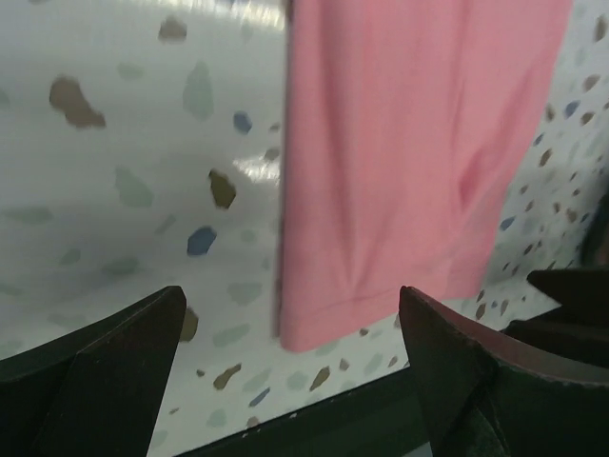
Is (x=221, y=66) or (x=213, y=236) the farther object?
(x=213, y=236)

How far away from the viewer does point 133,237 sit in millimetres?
154

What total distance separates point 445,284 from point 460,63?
143mm

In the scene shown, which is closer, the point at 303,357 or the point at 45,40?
the point at 45,40

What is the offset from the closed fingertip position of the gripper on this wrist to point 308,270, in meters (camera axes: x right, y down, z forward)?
(0.007, -0.002, 0.063)

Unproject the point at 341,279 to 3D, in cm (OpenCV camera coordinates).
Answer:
(1.8, 2.9, 22.6)

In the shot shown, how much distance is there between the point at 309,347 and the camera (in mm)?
224

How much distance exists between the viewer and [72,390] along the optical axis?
0.08m

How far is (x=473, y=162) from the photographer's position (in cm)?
24.9

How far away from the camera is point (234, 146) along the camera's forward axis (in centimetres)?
16.2

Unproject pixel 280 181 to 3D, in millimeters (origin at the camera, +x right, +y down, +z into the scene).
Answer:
(-15, -24, 180)

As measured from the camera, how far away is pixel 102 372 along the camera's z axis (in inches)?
3.46

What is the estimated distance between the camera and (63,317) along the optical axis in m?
0.15

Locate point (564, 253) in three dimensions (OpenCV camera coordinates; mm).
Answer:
(274, 24, 396)

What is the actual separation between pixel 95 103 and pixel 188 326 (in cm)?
10.8

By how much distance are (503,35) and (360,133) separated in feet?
0.38

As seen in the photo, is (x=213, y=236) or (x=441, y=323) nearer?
(x=441, y=323)

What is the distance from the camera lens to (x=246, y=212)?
0.18 m

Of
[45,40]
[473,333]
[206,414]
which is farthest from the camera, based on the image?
[206,414]

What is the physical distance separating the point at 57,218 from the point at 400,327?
0.23 metres

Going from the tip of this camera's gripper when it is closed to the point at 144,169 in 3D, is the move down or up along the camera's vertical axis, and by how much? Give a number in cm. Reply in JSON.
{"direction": "up", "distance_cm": 4.9}

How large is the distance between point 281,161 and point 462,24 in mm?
130

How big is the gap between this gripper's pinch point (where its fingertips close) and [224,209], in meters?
0.05

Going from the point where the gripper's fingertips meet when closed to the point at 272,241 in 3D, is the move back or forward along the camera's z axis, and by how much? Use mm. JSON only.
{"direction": "forward", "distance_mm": 43}

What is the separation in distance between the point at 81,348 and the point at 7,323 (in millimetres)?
86

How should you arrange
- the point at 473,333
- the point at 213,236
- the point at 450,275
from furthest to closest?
the point at 450,275 → the point at 213,236 → the point at 473,333

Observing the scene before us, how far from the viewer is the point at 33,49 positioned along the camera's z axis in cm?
11.6
